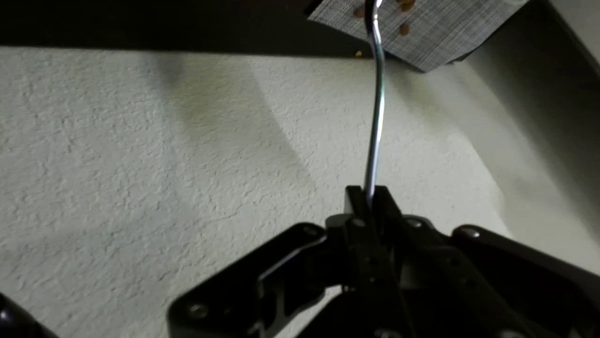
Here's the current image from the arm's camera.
(1) Which one is deeper in the image, the spot at pixel (156, 142) or the spot at pixel (403, 44)?
Solution: the spot at pixel (403, 44)
(2) Estimate the depth separation of the spot at pixel (527, 209) relative to the spot at pixel (303, 50).
Solution: 117 millimetres
(3) Distance, the spot at pixel (470, 140) to the spot at pixel (403, 44)?
Solution: 176 millimetres
(4) Compare the depth of the spot at pixel (341, 16) and the spot at pixel (470, 140); which is closer to the camera?
Solution: the spot at pixel (341, 16)
(5) need distance the spot at pixel (433, 52) to the spot at pixel (527, 209)
Solution: 261 millimetres
(6) What distance is there between the spot at pixel (341, 16) and the spot at pixel (303, 50)?
Solution: 55 millimetres
